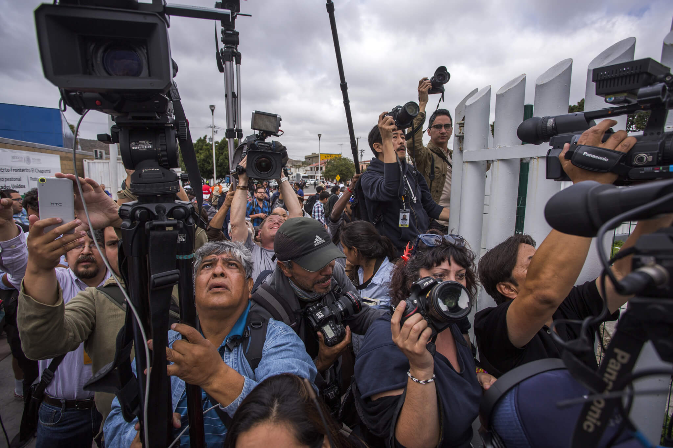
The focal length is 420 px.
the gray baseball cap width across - 145 mm
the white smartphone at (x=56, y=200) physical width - 74 mm
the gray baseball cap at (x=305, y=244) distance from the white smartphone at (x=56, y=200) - 645 mm
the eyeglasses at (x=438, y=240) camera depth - 1174 mm
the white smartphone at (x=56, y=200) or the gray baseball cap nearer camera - the white smartphone
